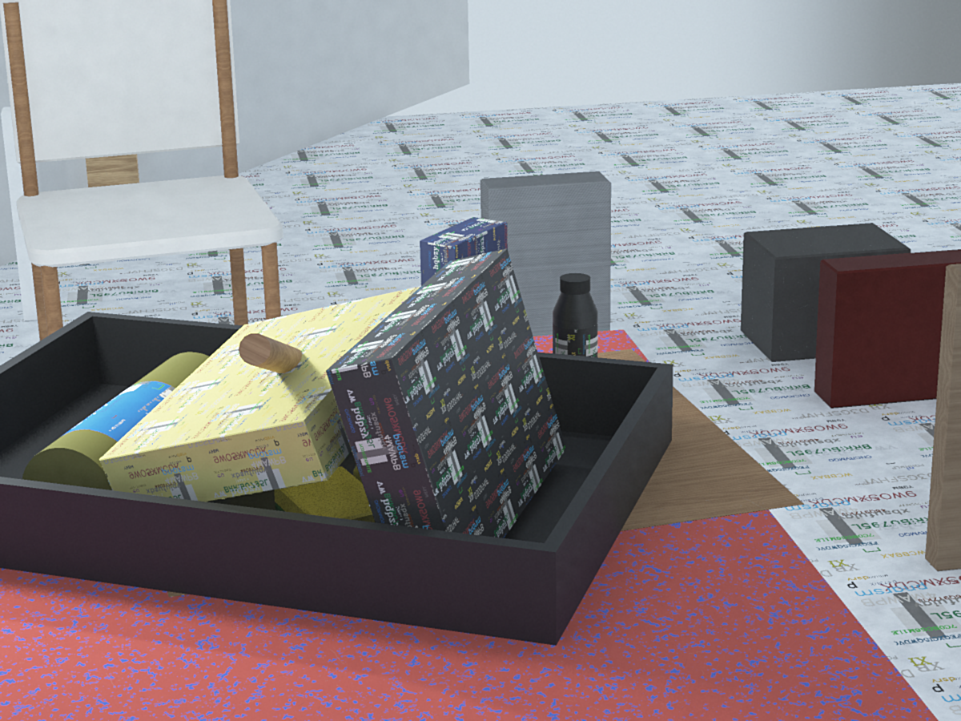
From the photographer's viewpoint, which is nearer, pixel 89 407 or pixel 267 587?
pixel 267 587

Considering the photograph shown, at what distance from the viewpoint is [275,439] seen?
1360 mm

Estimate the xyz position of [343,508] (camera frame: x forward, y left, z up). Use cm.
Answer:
(146.3, 11.1, -12.0)

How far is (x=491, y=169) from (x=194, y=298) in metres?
1.40

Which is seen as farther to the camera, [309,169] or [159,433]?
[309,169]

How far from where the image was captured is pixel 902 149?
5535 mm

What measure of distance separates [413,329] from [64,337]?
0.52m

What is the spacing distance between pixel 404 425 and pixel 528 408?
239mm

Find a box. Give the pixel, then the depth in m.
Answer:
(451, 404), 1.381 m

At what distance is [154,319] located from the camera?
1.78 meters

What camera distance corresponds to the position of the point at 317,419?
4.479 ft

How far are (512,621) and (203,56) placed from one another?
90.31 inches

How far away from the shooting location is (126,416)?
1.50 m

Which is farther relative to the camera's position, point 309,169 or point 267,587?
point 309,169

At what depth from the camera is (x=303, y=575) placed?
4.429 feet

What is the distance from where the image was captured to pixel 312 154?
221.31 inches

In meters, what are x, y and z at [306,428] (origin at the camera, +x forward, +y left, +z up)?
(1.348, 0.131, -0.051)

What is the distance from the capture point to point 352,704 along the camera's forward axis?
1231mm
